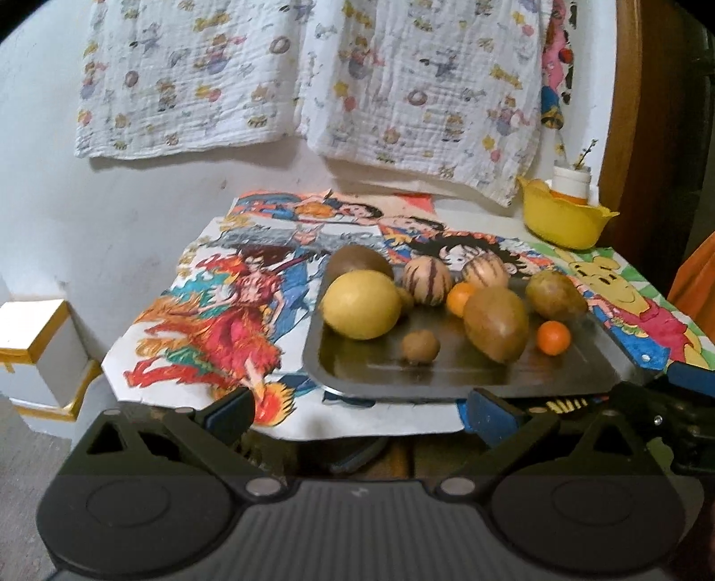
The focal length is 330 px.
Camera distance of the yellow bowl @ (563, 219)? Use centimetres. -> The camera is 51.2 centimetres from the yellow bowl @ (563, 219).
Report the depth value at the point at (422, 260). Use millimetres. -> It's 321 millimetres away.
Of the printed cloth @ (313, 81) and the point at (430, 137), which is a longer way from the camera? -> The point at (430, 137) is further.
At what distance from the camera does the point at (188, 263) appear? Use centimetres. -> Somewhere near 33.6 centimetres.
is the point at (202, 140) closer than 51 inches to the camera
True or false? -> True.
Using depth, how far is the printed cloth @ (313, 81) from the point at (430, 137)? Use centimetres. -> That's roughly 24.3 centimetres.
